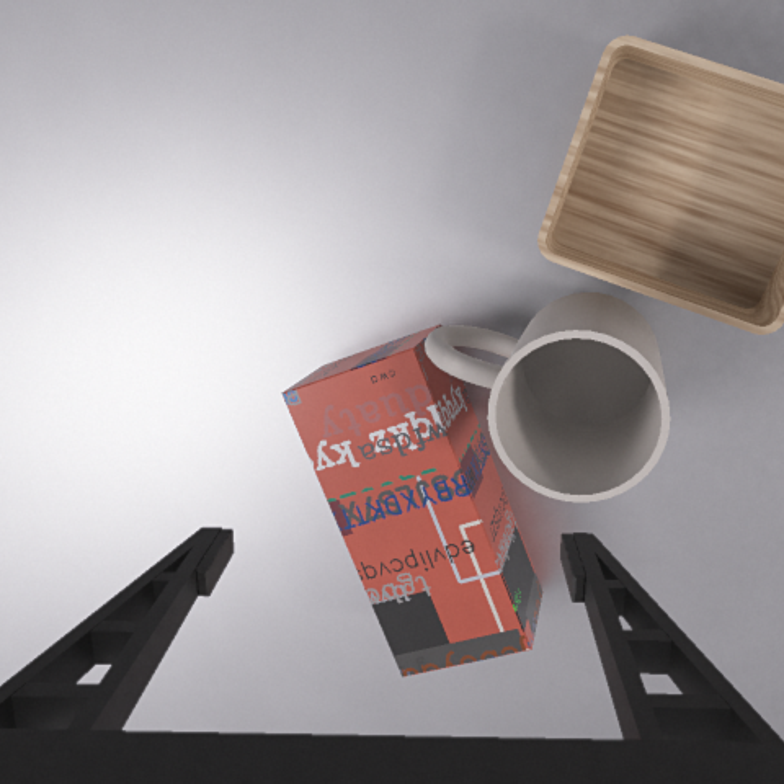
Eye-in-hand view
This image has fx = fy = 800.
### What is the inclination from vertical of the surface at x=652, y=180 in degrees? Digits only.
90

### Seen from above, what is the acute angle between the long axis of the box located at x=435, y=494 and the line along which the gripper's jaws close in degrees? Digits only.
68

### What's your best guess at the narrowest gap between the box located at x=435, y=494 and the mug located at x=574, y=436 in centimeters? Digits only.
0.5

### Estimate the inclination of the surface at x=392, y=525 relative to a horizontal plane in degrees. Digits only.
0

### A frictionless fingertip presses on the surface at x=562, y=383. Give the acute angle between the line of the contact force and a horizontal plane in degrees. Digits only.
90

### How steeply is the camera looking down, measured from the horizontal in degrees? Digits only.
68

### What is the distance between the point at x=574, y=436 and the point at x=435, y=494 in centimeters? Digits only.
7.1

